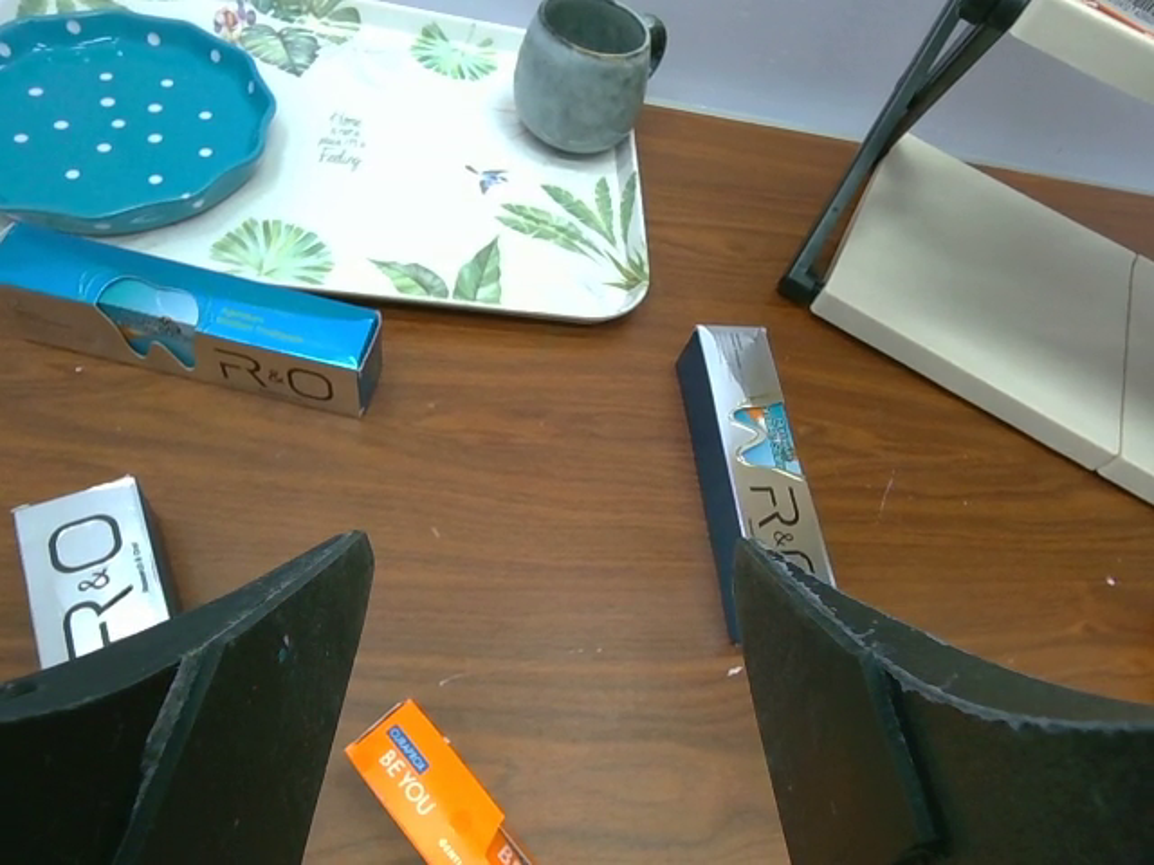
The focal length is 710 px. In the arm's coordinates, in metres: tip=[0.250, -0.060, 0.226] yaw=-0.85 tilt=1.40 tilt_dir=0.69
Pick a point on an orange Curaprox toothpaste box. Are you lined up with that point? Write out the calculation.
Orange Curaprox toothpaste box: pixel (439, 802)
Where the gripper would land if lowered straight down: (477, 726)
Offset right in the picture ~ -0.015 m
Offset up in the picture ~ -0.034 m
Picture right, in the arm's axes = (cos(yaw), sin(yaw)) = (cos(-0.85), sin(-0.85)) = (0.660, -0.751)
Picture up, in the arm's axes = (-sin(yaw), cos(yaw)) = (0.751, 0.660)
Move = offset right * picture right + offset up * picture up = -0.015 * (0.660, -0.751) + (-0.034) * (0.751, 0.660) = (-0.035, -0.011) m
Target = tip + move = (0.250, -0.060) + (-0.035, -0.011) = (0.215, -0.071) m
Length of the move = sqrt((-0.035)**2 + (-0.011)**2) = 0.037 m
Lined up (within 0.02 m)? 0.037 >= 0.02, so no
